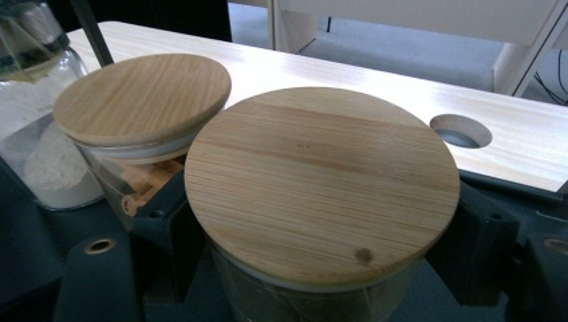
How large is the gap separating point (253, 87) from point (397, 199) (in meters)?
0.355

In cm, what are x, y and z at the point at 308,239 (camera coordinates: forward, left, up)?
(6.2, -0.5, -1.7)

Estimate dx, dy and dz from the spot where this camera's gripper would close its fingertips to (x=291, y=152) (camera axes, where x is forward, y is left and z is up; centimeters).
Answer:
(-3.2, 0.7, 0.9)

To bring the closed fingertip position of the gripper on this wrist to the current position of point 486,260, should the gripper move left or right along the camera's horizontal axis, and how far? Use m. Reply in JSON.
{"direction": "right", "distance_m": 0.041}

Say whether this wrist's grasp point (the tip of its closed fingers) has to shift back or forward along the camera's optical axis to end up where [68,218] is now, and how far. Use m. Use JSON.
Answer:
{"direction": "forward", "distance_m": 0.119}

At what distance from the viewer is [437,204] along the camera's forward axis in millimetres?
68

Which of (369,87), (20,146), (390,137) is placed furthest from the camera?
(369,87)

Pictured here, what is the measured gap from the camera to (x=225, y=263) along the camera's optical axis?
0.067 meters

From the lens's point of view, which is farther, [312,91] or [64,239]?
[64,239]

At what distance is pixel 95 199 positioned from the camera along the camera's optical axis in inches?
9.32

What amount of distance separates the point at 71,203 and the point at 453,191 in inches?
10.41

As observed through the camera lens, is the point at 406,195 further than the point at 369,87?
No

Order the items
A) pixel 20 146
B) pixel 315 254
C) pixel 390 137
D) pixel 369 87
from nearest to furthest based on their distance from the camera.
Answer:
pixel 315 254 → pixel 390 137 → pixel 20 146 → pixel 369 87

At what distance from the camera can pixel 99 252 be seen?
61 millimetres

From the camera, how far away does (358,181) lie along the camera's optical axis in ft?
0.239

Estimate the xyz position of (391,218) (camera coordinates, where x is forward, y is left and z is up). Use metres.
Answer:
(0.065, -0.024, -0.013)

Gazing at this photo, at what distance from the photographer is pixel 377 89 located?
1.320ft

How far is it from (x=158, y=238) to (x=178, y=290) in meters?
0.016

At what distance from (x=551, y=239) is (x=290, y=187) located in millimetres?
58

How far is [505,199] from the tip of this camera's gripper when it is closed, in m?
0.221

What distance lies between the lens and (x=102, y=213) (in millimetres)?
235

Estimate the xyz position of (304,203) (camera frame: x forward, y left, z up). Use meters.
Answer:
(0.068, -0.005, -0.010)

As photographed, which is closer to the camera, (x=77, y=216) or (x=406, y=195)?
(x=406, y=195)

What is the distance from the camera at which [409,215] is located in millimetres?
66

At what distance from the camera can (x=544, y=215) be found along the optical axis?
0.231 m

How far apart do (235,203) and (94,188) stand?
212 mm
